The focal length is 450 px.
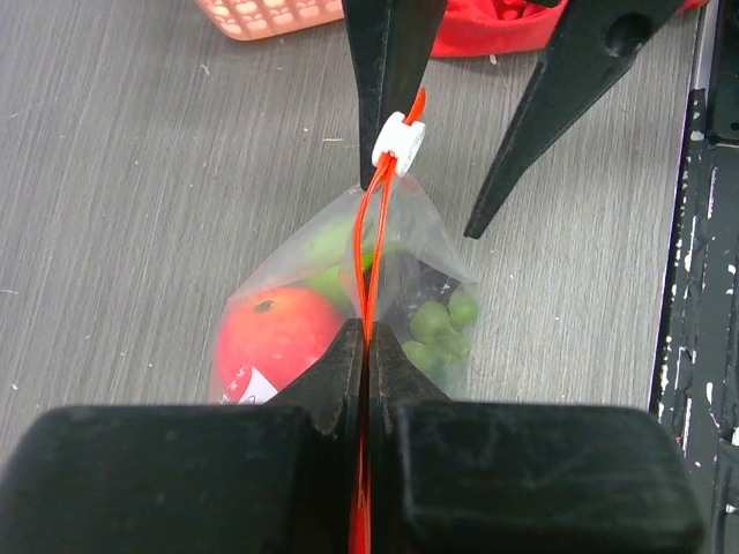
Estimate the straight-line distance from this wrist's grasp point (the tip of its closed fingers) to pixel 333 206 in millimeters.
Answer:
223

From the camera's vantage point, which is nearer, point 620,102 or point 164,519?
point 164,519

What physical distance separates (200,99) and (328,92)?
0.11 m

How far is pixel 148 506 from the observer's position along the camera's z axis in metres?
0.03

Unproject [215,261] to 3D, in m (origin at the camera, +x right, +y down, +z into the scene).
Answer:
(-0.126, -0.015, 0.369)

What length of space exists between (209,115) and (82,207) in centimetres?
13.7

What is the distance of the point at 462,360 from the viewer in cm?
33.0

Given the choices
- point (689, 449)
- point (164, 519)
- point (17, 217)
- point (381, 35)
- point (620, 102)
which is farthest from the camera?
point (17, 217)

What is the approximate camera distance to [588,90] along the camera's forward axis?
4.16 inches

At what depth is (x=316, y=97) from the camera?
379mm

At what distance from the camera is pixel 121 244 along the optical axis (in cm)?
38.2

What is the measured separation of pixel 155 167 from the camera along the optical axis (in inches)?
15.31

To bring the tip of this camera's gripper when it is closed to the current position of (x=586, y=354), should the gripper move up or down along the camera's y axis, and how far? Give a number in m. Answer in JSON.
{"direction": "down", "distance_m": 0.037}

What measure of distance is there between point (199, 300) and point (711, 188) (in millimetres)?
400

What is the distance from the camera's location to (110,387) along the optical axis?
0.36 meters

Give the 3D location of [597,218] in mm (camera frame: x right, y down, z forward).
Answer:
(170, -45, 336)

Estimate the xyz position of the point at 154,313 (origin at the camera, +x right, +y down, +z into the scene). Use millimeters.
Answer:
(-177, 28, 370)

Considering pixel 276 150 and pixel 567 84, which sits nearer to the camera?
pixel 567 84

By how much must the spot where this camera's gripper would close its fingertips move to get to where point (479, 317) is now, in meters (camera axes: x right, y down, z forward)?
(0.084, 0.012, 0.187)

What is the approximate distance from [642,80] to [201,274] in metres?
0.38

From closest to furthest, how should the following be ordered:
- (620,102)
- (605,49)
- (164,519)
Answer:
(164,519)
(605,49)
(620,102)

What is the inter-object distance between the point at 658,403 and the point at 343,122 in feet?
1.04

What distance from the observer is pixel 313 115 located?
377mm

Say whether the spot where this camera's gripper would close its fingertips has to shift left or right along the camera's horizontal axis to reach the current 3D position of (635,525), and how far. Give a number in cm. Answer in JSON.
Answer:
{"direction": "right", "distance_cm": 2.0}

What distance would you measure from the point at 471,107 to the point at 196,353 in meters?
0.29

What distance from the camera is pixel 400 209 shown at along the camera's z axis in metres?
0.34

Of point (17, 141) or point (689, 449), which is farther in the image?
point (17, 141)
